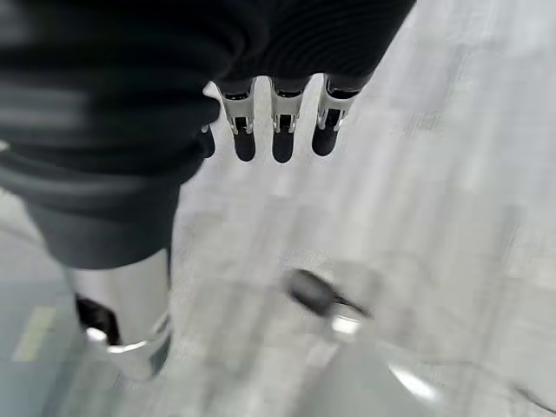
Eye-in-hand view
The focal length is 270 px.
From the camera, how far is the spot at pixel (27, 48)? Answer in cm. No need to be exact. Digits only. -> 4
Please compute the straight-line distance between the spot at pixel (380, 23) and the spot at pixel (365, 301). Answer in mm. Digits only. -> 539
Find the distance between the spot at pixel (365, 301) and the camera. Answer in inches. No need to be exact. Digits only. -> 21
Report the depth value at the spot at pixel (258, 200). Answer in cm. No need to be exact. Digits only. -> 59
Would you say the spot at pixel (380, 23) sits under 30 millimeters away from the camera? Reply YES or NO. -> NO
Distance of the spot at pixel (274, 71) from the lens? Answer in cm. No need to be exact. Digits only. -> 9
